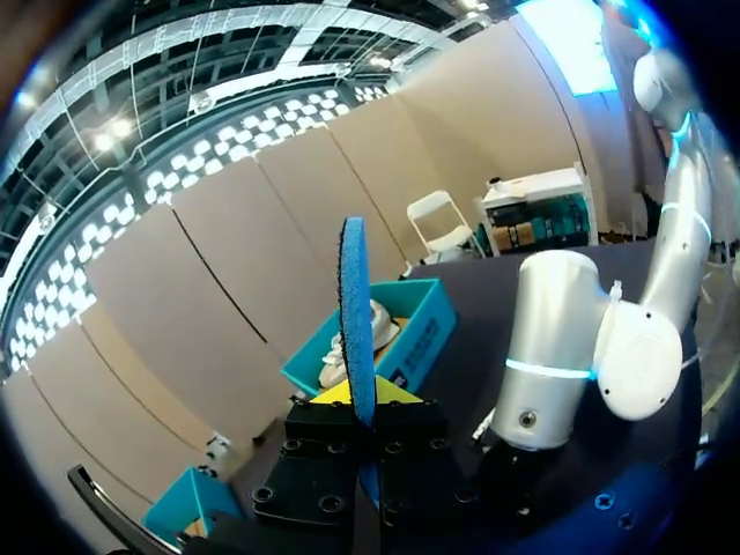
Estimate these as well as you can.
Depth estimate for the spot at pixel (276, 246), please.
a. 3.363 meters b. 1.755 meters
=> b
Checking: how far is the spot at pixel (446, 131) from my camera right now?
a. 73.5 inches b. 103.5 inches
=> a
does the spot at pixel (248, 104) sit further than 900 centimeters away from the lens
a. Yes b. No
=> b
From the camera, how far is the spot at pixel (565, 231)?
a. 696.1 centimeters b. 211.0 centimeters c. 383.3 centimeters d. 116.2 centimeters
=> d
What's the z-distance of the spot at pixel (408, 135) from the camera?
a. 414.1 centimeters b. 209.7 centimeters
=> b
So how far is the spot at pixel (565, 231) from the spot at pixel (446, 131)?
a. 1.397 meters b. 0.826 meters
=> a
